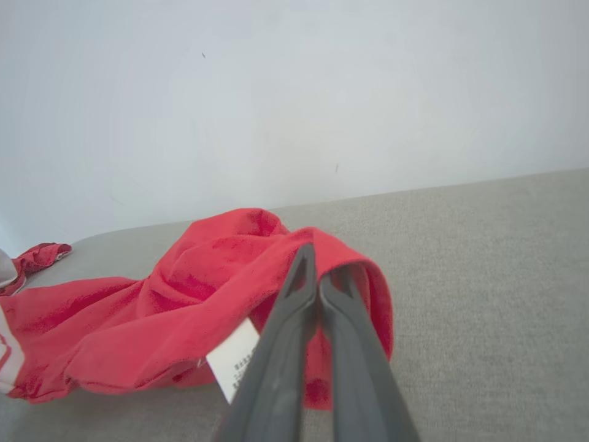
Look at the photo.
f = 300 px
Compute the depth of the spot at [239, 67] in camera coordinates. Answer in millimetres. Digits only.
569
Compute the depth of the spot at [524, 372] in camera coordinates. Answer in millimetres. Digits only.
149
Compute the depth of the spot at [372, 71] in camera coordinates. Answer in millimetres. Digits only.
498
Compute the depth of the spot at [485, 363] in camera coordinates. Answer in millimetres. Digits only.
161
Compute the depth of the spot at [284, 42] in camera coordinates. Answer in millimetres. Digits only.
524
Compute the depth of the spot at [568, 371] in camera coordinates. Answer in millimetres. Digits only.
142
